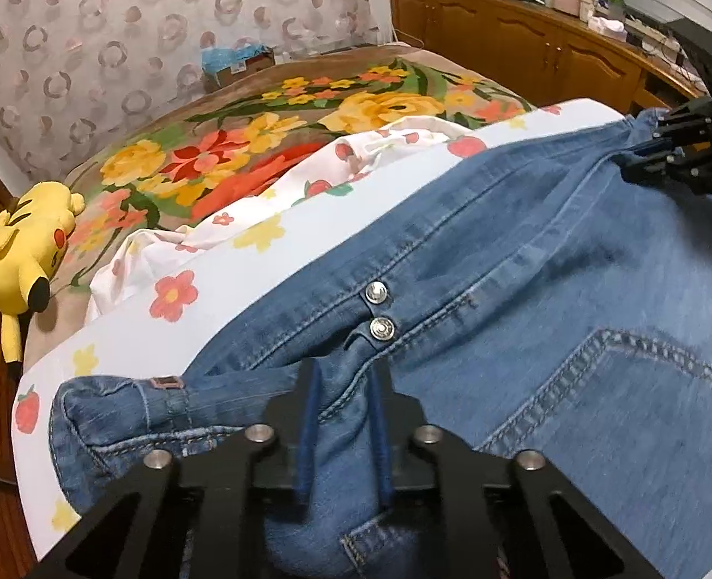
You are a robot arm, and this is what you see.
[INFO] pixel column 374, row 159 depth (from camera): 51.4 cm
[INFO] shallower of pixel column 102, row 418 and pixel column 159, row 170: Pixel column 102, row 418
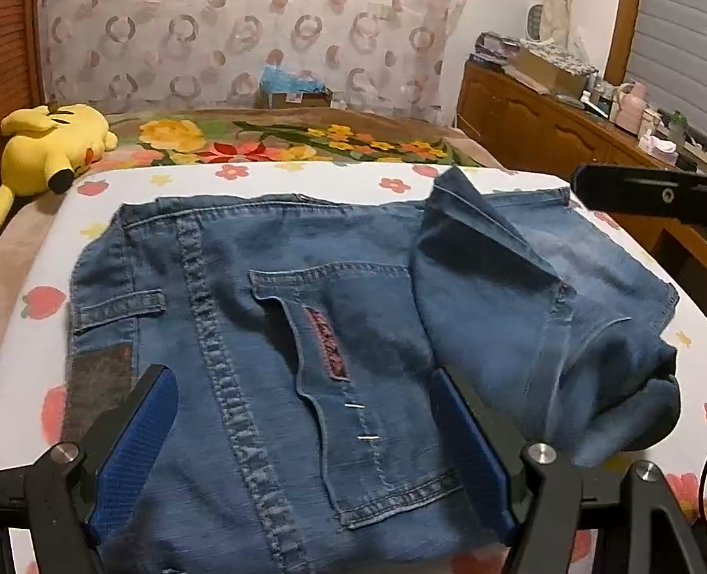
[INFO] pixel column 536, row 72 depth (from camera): 154.6 cm
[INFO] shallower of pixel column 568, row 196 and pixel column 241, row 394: Pixel column 241, row 394
